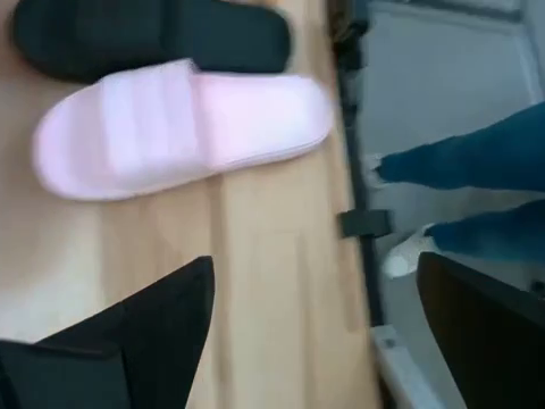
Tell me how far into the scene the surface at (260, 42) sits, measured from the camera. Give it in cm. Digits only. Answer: 36.2
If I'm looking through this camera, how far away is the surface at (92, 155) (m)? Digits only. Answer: 0.305
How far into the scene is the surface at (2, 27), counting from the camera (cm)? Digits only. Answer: 32.8
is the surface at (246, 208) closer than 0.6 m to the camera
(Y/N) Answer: Y.
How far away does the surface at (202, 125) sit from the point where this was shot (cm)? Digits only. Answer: 30.4
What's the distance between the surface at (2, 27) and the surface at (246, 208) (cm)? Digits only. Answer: 26.5
